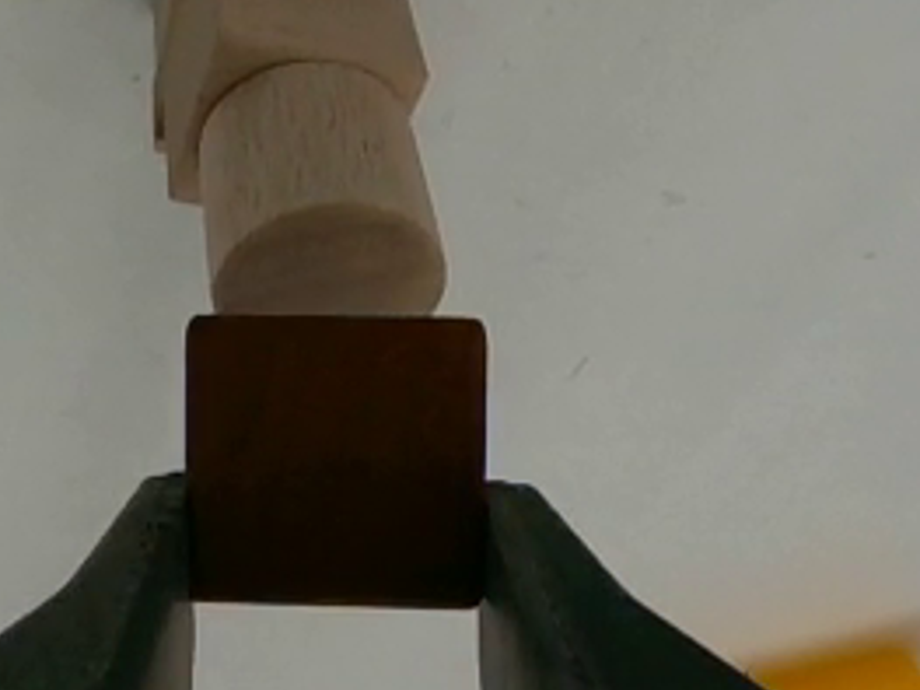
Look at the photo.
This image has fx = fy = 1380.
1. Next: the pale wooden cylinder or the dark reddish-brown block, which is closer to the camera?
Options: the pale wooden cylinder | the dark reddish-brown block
the dark reddish-brown block
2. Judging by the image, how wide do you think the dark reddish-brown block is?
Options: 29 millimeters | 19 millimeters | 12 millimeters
29 millimeters
